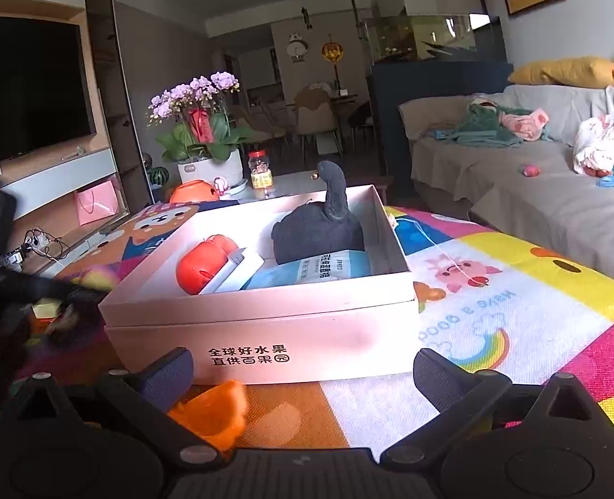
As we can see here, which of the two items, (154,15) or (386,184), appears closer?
(386,184)

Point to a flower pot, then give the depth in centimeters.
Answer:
[203, 147], 124.8 centimeters

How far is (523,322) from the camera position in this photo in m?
0.201

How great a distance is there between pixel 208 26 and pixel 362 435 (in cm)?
611.7

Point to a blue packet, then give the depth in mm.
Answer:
(325,267), 232 mm

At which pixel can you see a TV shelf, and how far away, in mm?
(14,185), 1421 mm

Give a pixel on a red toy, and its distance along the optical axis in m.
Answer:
(200,267), 0.300 m

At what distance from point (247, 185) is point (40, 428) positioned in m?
1.378

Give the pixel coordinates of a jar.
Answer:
(260, 168)

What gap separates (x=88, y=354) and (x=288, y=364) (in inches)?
7.84

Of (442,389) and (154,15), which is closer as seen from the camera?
(442,389)

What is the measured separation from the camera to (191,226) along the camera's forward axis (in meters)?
0.348

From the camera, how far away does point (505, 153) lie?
3.561 feet

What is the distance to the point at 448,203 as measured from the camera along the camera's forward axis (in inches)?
52.87

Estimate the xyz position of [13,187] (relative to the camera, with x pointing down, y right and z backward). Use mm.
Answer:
(-371, -1611, -1414)

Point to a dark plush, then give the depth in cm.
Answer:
[321,227], 27.7 cm

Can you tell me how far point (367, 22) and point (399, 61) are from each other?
50.6cm

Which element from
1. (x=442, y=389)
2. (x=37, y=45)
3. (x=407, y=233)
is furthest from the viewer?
(x=37, y=45)

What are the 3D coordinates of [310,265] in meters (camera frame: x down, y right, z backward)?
(0.011, 0.002, -0.244)

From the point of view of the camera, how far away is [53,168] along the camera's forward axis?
1732 mm

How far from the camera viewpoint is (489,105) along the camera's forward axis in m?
1.534

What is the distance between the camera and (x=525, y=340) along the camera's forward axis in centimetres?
18.7

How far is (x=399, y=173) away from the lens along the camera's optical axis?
6.933 feet
